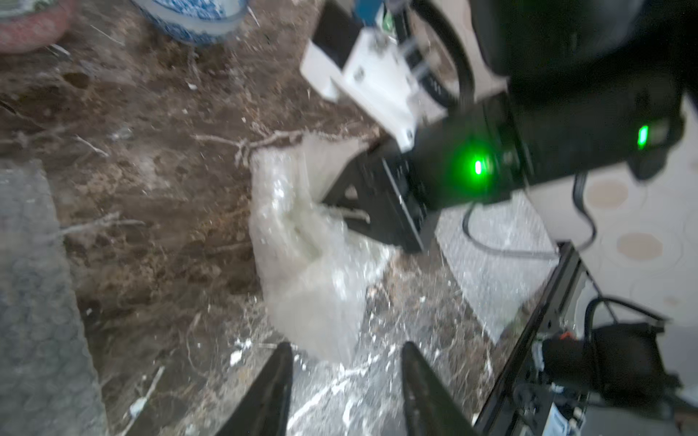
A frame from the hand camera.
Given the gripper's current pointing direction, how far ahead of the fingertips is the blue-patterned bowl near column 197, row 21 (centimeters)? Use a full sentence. To be level with the blue-patterned bowl near column 197, row 21, the gripper must still advance 20.9 centimeters.
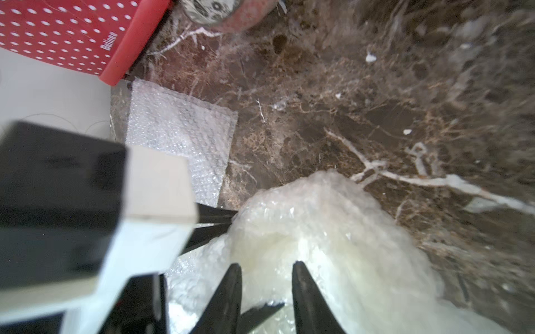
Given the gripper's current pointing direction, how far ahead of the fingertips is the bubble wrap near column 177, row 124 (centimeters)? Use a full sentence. To be level with the bubble wrap near column 177, row 124, the gripper must still advance 21.1 centimeters.
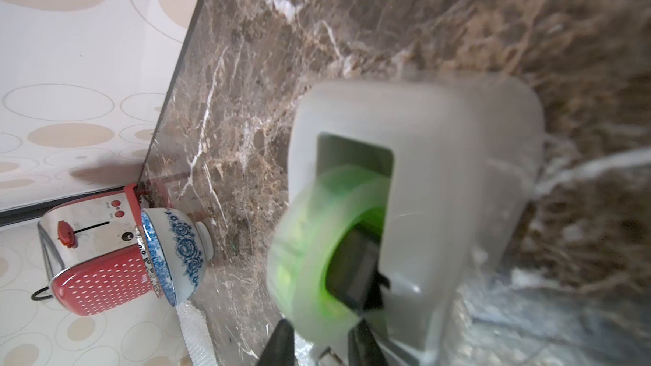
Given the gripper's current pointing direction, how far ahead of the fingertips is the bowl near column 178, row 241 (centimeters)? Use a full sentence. To be level with the bowl near column 178, row 241, the gripper must still advance 15.1 centimeters.
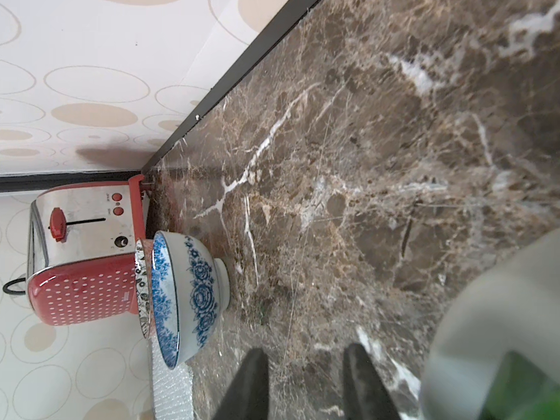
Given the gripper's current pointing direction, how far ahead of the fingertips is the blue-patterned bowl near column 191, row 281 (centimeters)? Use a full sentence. To be level with the blue-patterned bowl near column 191, row 281, the gripper must still advance 15.2 centimeters.
